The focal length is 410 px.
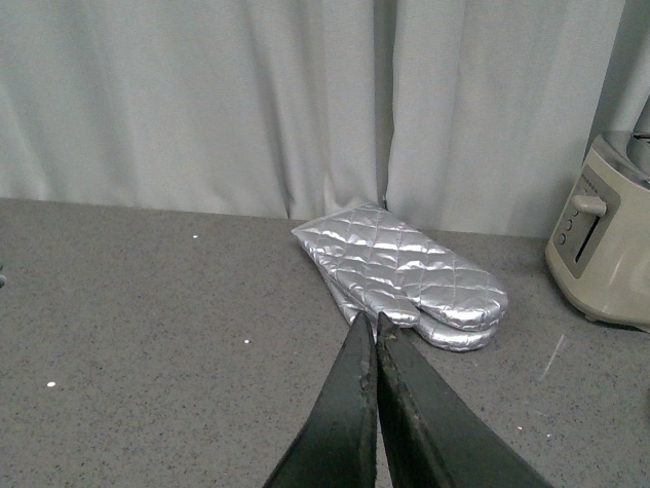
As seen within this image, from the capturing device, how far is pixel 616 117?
0.52 metres

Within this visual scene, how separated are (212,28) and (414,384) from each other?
0.55 metres

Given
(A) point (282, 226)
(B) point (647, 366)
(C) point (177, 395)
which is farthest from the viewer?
(A) point (282, 226)

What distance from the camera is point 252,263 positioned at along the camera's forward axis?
561 millimetres

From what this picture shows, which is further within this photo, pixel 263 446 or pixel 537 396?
pixel 537 396

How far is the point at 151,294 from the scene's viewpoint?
503 mm

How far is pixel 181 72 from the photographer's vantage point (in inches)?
21.56

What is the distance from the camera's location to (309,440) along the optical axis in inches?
2.40

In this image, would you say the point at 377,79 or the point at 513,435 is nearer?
the point at 513,435

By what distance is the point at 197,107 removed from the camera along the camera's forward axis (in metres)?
0.57

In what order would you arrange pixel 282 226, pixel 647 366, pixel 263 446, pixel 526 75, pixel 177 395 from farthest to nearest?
pixel 282 226 → pixel 526 75 → pixel 647 366 → pixel 177 395 → pixel 263 446

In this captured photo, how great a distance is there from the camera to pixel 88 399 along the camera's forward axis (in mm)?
379

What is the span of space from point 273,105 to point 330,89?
0.290 feet

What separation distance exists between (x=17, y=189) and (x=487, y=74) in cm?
74.5

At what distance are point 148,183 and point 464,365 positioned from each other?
0.53 meters

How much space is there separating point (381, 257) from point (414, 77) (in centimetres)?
22.5

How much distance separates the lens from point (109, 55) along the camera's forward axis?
54.6 centimetres

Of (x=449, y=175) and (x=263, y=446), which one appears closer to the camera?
(x=263, y=446)

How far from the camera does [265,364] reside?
42.0cm

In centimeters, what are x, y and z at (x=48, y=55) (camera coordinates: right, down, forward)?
(-37.1, -25.3, 55.1)

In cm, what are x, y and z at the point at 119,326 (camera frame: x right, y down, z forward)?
(-23.1, 9.2, 45.7)

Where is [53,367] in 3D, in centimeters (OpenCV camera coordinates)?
(-27.3, 12.4, 40.8)

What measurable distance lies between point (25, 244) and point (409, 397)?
677mm
